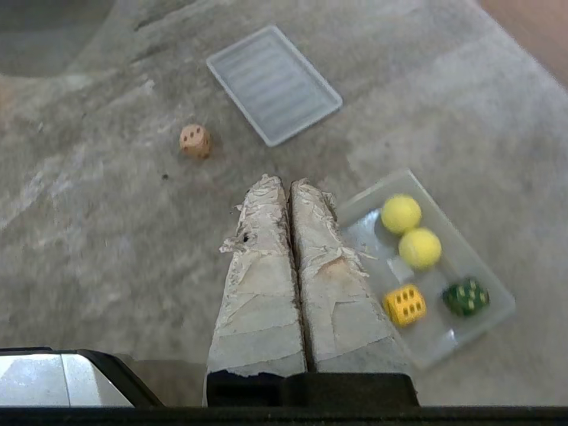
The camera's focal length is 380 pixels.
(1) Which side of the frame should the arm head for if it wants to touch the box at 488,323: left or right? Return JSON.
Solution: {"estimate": "right"}
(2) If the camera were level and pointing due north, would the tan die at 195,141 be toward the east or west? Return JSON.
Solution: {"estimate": "west"}
